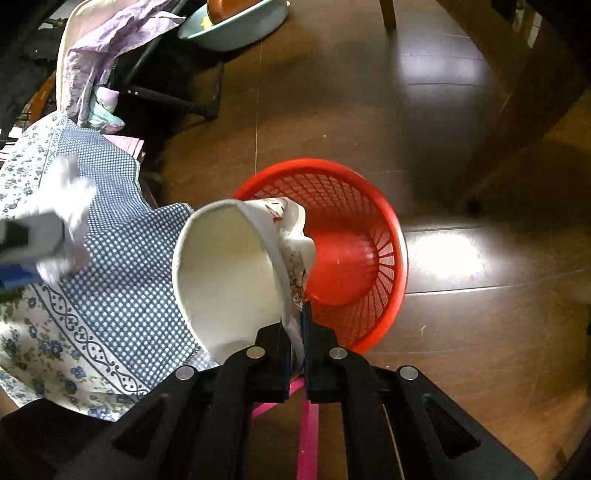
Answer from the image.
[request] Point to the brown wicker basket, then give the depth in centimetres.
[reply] No brown wicker basket in this image
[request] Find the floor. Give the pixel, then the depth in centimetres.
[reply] x=424, y=129, 31.5 centimetres
